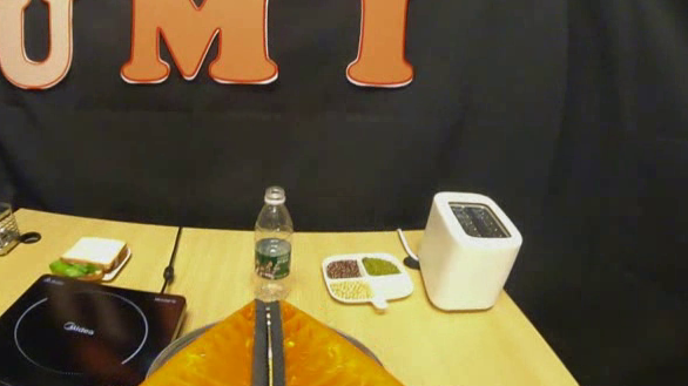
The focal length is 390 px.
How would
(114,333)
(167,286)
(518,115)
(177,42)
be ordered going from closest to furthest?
1. (114,333)
2. (167,286)
3. (177,42)
4. (518,115)

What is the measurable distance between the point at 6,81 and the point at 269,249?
2.863 ft

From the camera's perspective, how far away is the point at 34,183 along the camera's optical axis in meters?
0.79

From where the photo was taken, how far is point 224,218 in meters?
0.93

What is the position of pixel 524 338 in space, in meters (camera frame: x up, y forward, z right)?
(-0.277, 0.527, 0.307)

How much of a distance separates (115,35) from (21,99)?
350 millimetres

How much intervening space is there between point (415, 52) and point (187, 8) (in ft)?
1.77

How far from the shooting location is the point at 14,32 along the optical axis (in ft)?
1.96

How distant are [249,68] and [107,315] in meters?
0.63

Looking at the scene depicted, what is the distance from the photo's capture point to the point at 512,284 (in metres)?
1.05

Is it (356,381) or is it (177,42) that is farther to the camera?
(177,42)

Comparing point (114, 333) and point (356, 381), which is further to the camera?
point (114, 333)

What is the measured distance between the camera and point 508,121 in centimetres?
91.4

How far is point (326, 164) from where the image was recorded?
0.91 metres

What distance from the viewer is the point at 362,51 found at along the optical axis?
31.68 inches

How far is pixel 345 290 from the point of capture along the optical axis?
647mm

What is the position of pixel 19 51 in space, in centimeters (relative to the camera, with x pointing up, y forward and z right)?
(38.9, 62.4, -81.3)

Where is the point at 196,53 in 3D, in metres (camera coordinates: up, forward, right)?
(0.347, 0.728, -0.317)

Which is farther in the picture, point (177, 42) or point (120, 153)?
point (120, 153)

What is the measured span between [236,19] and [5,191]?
37.11 inches

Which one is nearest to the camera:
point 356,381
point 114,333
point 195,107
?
point 356,381

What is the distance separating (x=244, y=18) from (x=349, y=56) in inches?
10.08

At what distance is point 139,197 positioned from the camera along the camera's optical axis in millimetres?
859
